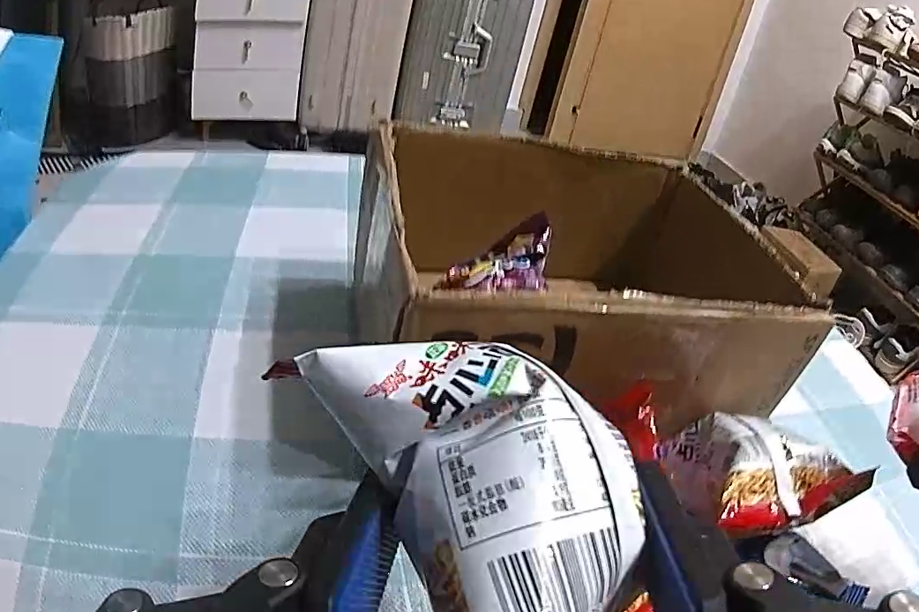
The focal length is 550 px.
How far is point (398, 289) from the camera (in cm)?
18.3
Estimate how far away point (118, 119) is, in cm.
131.8
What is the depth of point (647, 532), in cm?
9.6
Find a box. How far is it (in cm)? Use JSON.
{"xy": [726, 344], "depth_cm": 21.9}
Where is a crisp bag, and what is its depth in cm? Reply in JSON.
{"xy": [520, 523], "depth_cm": 8.8}
